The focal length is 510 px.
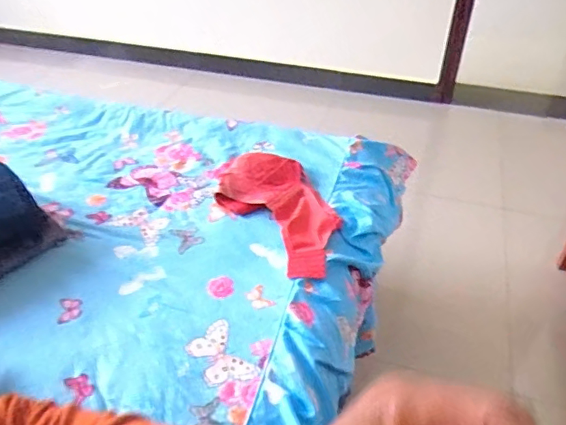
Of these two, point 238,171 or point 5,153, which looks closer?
point 238,171

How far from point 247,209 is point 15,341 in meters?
0.499

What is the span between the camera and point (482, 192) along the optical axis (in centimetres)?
215.4

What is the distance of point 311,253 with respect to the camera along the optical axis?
97.6cm

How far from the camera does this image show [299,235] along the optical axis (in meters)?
1.017

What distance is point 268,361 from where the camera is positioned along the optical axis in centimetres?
80.9

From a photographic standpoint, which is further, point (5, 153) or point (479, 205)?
point (479, 205)

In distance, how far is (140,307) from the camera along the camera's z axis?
0.913 m

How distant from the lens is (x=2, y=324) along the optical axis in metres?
0.936

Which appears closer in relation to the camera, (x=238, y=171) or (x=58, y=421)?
(x=58, y=421)

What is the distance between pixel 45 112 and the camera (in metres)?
1.571

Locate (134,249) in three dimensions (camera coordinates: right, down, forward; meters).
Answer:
(-0.306, 0.076, 1.048)

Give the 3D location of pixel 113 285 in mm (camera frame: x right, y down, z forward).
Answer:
(-321, 138, 959)

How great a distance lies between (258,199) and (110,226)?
1.075ft

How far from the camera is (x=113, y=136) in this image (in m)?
1.462

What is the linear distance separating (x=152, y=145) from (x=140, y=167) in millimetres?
112

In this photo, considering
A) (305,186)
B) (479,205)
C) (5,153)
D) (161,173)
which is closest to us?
(305,186)

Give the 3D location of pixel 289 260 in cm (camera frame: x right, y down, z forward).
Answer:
(1.2, 9.2, 97.5)

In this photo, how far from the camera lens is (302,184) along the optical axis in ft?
3.695

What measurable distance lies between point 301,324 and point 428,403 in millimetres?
682

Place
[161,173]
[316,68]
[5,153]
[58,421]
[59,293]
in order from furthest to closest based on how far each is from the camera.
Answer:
[316,68]
[5,153]
[161,173]
[59,293]
[58,421]

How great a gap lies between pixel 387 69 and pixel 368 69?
0.321 feet

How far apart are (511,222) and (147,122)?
61.25 inches
